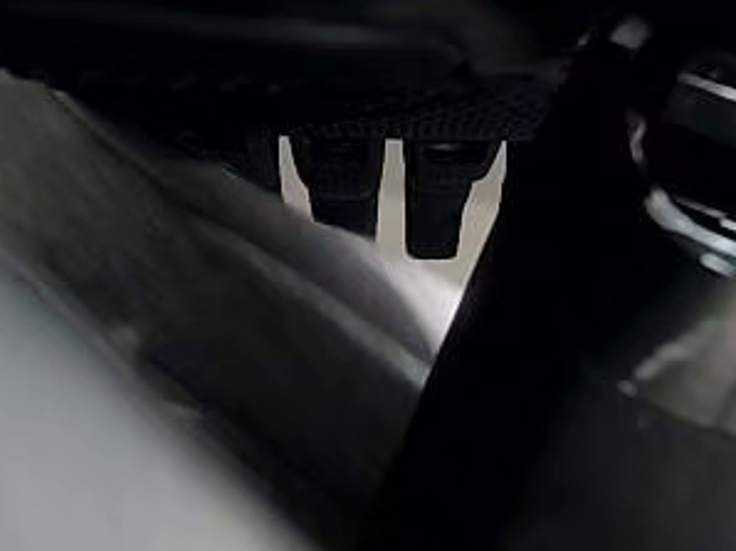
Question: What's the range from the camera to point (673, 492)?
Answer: About 6.3cm.

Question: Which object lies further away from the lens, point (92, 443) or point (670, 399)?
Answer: I think point (92, 443).

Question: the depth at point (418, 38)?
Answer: Somewhere near 6.2cm.

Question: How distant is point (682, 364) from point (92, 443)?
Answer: It's about 7.2cm.

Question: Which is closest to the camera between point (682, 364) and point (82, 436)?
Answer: Point (682, 364), it seems.

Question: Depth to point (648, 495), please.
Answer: 6.4cm or so.

